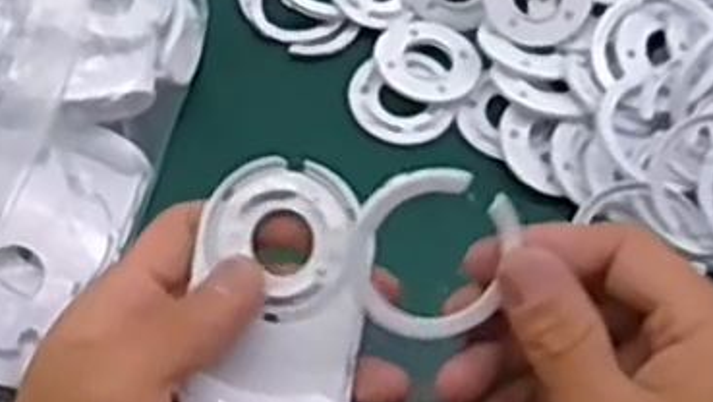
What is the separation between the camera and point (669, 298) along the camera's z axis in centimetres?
35.0

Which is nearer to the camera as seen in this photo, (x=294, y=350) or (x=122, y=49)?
(x=294, y=350)

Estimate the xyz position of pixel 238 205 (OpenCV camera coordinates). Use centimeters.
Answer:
(-3.8, 0.2, 38.9)

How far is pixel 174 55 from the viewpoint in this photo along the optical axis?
0.483m

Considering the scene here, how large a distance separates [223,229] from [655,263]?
13.3 cm

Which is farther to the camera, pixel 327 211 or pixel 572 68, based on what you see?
pixel 572 68

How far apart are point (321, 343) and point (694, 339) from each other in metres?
0.110

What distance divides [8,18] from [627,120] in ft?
0.790

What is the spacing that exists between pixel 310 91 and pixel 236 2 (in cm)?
5.3

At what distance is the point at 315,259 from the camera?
15.09 inches

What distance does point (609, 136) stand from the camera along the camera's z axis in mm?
480

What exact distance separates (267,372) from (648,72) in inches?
8.20

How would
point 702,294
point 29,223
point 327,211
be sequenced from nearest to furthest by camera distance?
point 702,294 < point 327,211 < point 29,223

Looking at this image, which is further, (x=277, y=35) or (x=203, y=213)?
(x=277, y=35)

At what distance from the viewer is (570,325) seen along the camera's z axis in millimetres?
345

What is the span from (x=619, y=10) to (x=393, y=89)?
0.322 feet

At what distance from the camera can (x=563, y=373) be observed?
34.0cm

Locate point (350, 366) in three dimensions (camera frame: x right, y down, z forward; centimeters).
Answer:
(-0.2, 5.1, 37.9)

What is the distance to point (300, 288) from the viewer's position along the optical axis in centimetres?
38.2

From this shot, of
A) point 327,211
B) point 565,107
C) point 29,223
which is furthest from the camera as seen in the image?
point 565,107

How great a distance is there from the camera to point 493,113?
50.5 cm

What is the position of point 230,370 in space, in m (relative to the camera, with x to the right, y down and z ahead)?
(-0.040, 0.054, 0.383)

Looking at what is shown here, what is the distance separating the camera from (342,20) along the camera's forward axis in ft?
1.713
